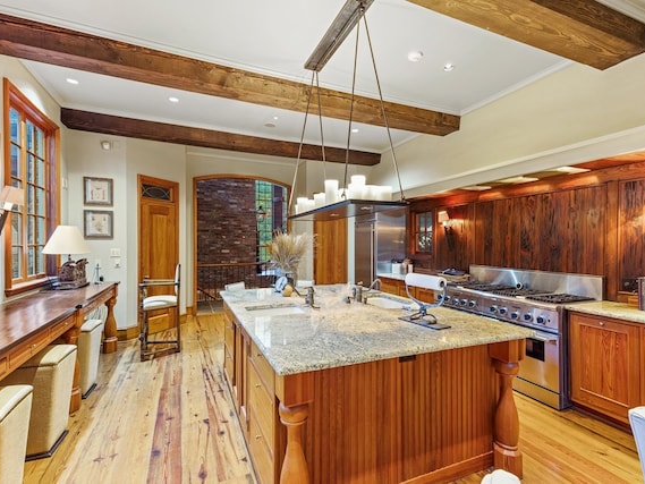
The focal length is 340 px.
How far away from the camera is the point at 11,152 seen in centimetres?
335

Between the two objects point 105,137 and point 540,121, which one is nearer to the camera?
point 540,121

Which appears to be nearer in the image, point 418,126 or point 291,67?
point 291,67

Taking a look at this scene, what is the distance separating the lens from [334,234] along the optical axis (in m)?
6.57

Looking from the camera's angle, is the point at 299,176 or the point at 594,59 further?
the point at 299,176

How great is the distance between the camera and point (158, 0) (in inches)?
94.1

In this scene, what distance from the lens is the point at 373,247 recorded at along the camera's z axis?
6086mm

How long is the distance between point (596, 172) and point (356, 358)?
2974mm

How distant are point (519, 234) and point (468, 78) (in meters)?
1.77

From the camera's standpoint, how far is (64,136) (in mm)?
4561

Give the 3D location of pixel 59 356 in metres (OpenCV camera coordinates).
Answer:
(-1.81, 0.79, 2.44)

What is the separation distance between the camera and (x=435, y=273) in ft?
16.3

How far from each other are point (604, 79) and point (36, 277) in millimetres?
5766

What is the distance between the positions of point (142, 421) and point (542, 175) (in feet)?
13.7

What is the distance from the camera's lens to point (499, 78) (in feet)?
11.0

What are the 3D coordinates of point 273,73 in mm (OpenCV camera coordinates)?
(-471, -1652, 3375)

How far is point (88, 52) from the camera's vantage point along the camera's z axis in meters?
2.80

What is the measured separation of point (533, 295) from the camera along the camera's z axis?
3249 millimetres

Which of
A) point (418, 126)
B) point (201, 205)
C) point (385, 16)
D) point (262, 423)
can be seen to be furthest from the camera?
point (201, 205)

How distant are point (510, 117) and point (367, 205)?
2.42 metres

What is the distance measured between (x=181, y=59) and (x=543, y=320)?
3883 mm

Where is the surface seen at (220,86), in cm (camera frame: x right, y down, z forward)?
(-94, -144, 322)

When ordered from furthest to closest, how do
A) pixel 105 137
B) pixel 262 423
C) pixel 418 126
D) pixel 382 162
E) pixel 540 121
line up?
1. pixel 382 162
2. pixel 105 137
3. pixel 418 126
4. pixel 540 121
5. pixel 262 423
